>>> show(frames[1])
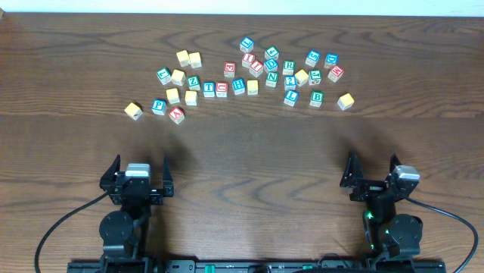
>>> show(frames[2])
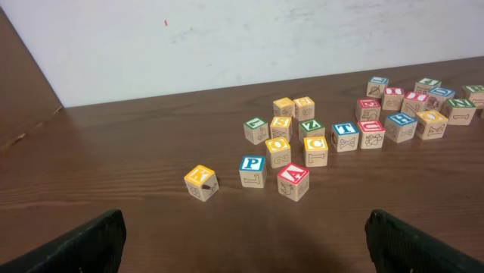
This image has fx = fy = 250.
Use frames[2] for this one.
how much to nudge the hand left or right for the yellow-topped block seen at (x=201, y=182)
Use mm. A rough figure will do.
52 to the left

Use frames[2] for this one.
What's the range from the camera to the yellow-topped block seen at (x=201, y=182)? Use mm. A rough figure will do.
306

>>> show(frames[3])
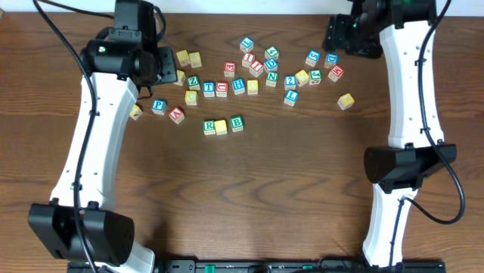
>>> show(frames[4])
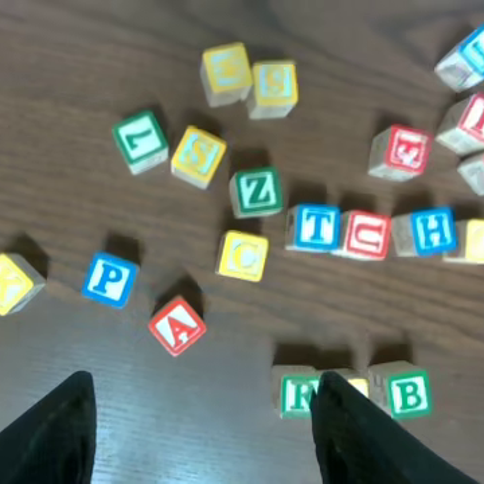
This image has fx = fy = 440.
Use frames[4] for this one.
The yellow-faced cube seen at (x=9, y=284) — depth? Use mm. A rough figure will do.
289

